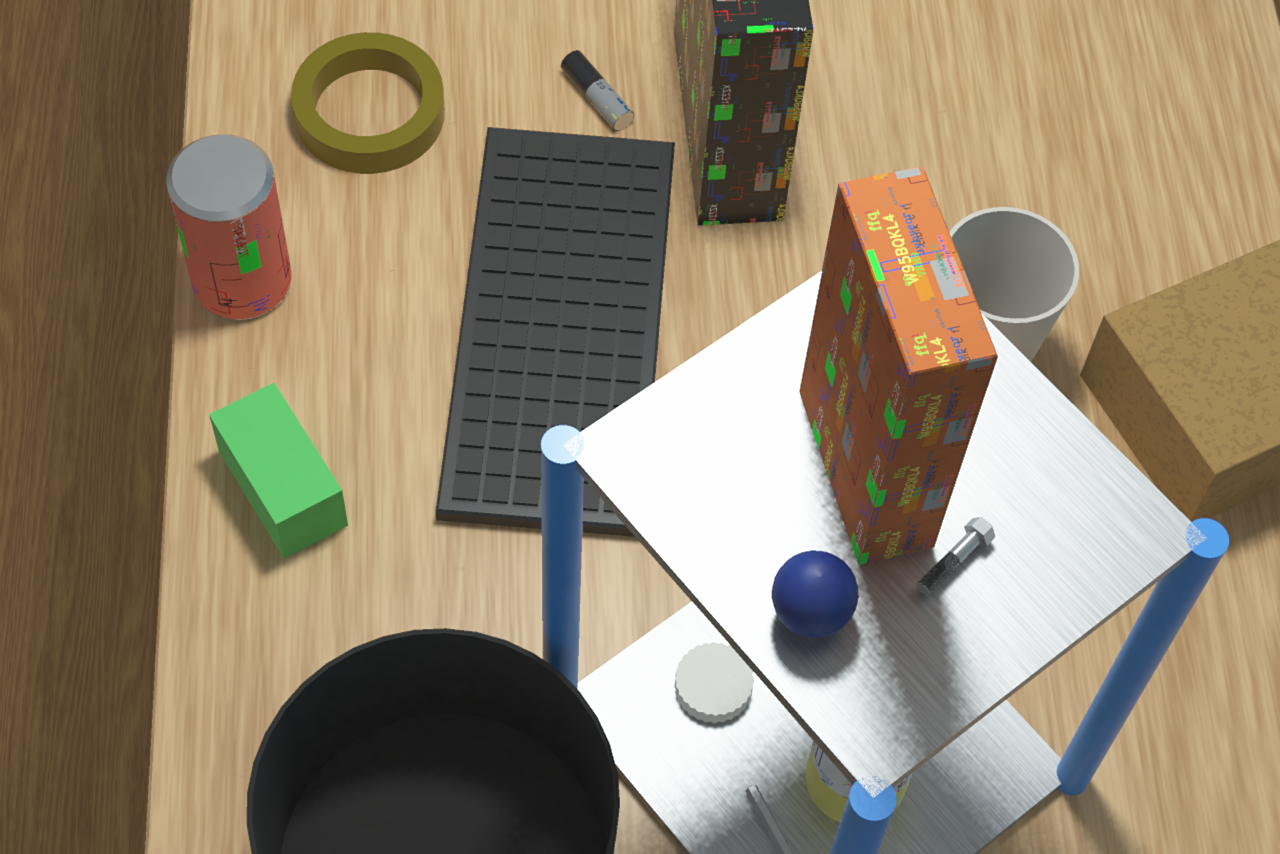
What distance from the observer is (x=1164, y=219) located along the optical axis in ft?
5.107

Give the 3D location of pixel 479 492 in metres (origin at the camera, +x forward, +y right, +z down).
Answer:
(1.418, -0.101, 0.041)

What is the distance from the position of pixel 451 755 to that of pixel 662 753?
12.5 centimetres

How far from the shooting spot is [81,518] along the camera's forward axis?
246.1 centimetres

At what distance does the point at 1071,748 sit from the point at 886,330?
0.465 metres

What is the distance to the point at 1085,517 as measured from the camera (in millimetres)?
1076

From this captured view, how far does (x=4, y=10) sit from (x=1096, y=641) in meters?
1.881

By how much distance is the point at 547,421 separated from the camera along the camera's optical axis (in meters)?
1.445

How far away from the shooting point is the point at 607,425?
3.580 ft

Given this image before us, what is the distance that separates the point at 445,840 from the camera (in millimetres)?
1316

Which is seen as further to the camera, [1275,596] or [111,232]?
[111,232]

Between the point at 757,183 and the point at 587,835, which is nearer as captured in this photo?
the point at 587,835

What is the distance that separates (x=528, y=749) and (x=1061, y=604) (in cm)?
40.8

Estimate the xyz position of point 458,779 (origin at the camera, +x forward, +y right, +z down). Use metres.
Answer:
(1.335, -0.107, 0.208)

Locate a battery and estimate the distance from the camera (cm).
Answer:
(597,90), 157.2 cm

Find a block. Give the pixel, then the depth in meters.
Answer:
(279, 470), 1.383 meters

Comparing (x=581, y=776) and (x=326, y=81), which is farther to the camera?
(x=326, y=81)

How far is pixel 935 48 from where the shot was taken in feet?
5.326

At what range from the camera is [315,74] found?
1562mm
